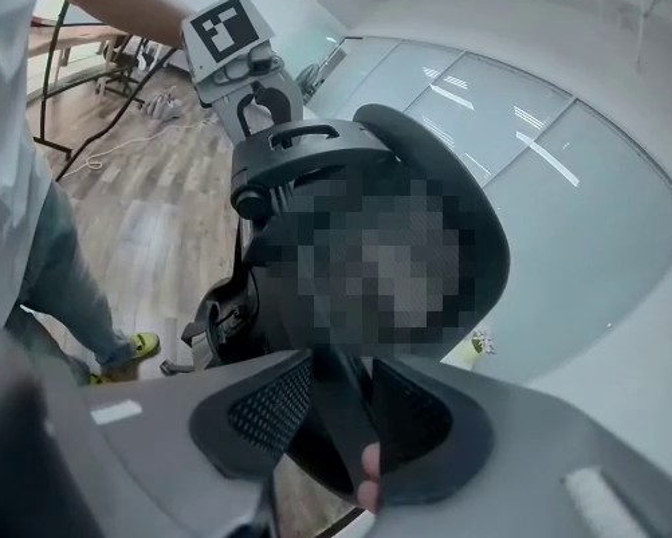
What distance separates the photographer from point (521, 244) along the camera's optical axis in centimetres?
82.9

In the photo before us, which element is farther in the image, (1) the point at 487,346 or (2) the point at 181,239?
(2) the point at 181,239

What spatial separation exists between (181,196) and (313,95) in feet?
9.14

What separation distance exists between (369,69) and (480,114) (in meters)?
1.73

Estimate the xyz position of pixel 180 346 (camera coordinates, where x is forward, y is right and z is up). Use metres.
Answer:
(0.766, -0.694, -0.355)

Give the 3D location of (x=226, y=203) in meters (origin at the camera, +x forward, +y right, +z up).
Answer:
(1.453, -0.871, 0.507)

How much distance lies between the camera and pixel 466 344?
0.84 metres

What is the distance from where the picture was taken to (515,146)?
829 millimetres

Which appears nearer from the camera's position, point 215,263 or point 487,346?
point 487,346

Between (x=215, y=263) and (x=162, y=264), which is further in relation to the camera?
(x=215, y=263)

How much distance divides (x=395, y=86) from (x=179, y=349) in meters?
2.61

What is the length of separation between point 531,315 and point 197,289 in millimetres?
1720

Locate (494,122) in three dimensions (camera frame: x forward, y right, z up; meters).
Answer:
(0.910, 1.021, 0.936)

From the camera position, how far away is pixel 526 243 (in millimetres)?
809

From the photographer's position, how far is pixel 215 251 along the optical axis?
1.17 meters

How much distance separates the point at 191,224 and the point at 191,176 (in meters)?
0.54

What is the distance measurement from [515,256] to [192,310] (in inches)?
65.63

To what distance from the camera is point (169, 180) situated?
1178 mm

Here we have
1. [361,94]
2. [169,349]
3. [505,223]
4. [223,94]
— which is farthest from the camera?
[361,94]

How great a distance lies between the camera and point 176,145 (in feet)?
4.54

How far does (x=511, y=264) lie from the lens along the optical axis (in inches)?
33.89

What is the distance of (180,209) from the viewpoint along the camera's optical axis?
1.13 metres

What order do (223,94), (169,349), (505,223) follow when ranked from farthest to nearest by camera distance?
(505,223)
(169,349)
(223,94)
